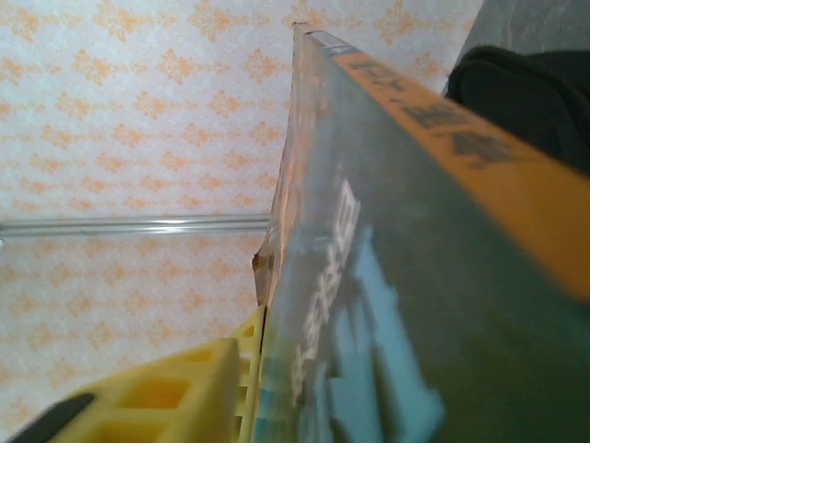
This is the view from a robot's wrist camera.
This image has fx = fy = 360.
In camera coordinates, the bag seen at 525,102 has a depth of 20.6 centimeters.
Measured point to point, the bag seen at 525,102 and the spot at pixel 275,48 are 38.8 centimeters apart.
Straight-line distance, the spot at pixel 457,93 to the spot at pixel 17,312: 94.4 centimeters.
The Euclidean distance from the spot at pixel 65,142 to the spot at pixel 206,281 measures 39.6 centimeters.
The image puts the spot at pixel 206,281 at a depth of 83.0 centimeters.
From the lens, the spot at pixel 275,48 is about 51.0 centimeters away.
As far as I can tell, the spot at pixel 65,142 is 64.9 centimeters from the camera.
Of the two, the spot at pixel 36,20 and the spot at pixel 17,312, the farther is the spot at pixel 17,312.
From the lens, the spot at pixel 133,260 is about 85.0 centimeters away.
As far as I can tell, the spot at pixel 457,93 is 30.3 centimeters from the camera.
